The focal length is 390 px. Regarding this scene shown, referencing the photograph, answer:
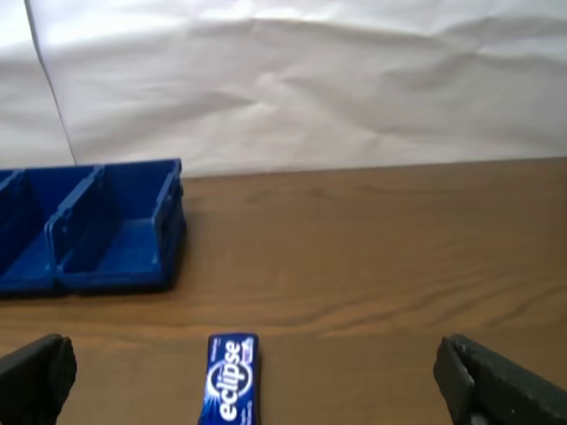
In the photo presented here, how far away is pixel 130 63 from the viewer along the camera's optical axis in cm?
52.6

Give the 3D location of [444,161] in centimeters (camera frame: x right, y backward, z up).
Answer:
(26.5, -65.6, 8.5)

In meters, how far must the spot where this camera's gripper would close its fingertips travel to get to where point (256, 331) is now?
0.244

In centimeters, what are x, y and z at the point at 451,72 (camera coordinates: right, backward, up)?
(24.6, -58.3, 20.5)

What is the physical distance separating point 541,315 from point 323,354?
197 millimetres

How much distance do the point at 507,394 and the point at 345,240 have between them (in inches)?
15.20

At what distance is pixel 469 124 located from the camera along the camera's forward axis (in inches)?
24.72

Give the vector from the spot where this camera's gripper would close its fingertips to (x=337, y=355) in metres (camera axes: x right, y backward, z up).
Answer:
(0.048, -0.210, -0.083)

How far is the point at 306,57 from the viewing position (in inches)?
21.57

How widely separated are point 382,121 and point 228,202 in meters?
0.270

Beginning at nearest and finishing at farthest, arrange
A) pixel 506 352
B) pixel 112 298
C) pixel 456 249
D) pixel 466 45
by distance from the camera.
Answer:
1. pixel 506 352
2. pixel 112 298
3. pixel 456 249
4. pixel 466 45

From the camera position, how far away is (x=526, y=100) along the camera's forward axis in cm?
61.7

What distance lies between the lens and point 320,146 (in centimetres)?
61.8

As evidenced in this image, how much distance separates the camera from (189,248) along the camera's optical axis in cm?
44.4

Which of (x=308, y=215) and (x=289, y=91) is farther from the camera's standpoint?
(x=289, y=91)

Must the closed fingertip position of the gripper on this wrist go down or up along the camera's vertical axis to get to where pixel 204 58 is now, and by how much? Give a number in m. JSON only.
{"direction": "up", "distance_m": 0.245}

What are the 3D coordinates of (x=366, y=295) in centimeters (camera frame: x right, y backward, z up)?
(7.8, -37.0, -7.9)

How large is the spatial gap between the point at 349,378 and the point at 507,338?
139 mm

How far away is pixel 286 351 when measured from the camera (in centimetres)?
31.3

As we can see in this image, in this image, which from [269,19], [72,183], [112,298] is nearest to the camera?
[112,298]

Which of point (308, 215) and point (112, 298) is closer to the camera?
point (112, 298)

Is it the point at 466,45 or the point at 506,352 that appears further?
the point at 466,45

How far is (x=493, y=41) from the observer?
0.568 meters

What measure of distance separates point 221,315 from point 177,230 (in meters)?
0.120

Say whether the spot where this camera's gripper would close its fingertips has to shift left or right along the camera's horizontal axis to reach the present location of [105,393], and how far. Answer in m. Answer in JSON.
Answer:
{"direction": "left", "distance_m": 0.126}

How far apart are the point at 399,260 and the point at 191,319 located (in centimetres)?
22.4

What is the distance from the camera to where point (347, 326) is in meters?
0.337
